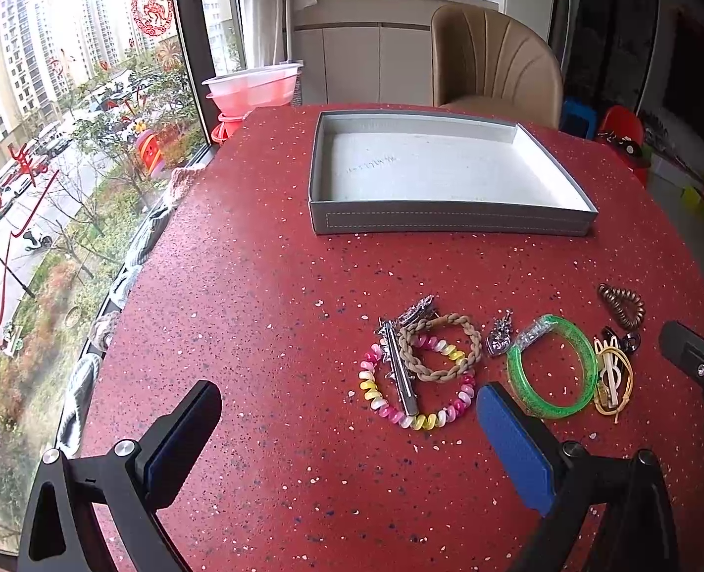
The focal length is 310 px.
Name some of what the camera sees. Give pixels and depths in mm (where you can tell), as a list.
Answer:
- white clip (613, 378)
- brown coil tie (623, 303)
- small silver charm (500, 338): 191 mm
- grey tray (448, 221): 250 mm
- pink basin (252, 88): 851 mm
- green bangle (551, 367)

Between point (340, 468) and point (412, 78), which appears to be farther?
point (412, 78)

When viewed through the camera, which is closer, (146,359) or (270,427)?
(270,427)

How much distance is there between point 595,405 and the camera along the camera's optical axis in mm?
154

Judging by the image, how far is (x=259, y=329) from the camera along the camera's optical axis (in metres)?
0.204

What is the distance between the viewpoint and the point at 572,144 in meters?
0.429

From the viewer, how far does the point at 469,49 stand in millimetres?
811

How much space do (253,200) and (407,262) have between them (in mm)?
171

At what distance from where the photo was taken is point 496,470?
14.1 centimetres

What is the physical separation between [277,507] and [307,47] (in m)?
1.761

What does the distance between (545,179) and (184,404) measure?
423 mm

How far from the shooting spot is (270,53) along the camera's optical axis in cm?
119.6

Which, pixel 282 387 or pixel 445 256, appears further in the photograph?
pixel 445 256

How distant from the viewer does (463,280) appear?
228 mm

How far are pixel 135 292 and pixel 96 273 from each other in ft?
2.363

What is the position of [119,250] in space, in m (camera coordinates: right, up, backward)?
(-0.732, 0.118, -0.754)

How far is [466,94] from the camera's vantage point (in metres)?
0.905

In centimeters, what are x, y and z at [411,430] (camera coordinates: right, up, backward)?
(3.5, -8.3, -16.1)
